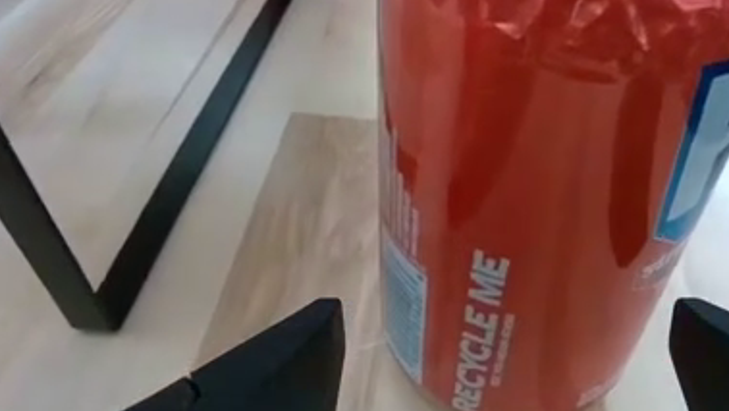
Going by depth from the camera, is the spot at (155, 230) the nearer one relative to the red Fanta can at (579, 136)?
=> no
